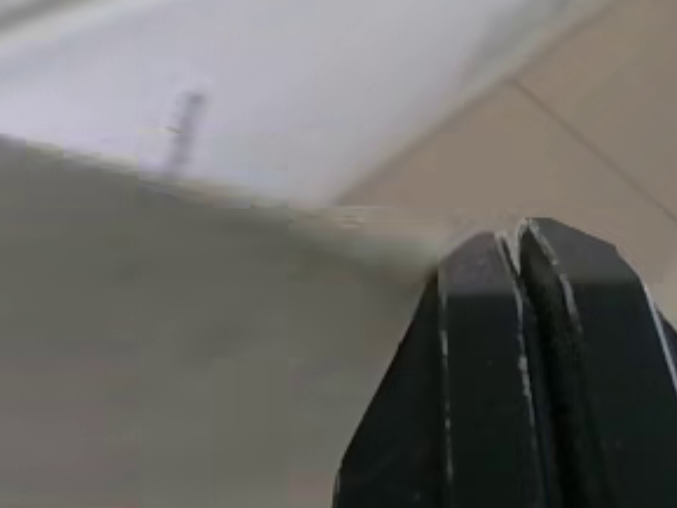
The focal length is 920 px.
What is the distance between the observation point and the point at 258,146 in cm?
14.0

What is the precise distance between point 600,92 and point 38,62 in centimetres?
17.7

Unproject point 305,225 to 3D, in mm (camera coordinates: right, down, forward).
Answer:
(-4, -3, 99)

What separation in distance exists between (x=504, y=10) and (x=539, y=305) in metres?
0.121

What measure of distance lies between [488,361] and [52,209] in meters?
0.047

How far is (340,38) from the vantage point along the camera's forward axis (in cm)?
13.6

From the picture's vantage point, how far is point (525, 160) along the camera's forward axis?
211 mm

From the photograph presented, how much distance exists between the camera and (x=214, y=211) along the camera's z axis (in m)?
0.096

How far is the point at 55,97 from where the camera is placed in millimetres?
93

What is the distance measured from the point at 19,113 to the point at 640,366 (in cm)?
6.3

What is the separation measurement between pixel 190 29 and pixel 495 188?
11.3 cm

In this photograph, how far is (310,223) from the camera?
9.9 cm

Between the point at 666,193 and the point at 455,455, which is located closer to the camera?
the point at 455,455

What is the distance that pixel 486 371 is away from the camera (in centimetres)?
7.0

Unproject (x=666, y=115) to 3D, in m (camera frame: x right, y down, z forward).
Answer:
(0.089, -0.037, 0.238)

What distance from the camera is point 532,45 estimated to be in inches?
8.64

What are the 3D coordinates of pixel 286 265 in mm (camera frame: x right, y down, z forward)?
(-6, 1, 102)

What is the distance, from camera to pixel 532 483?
0.061 m
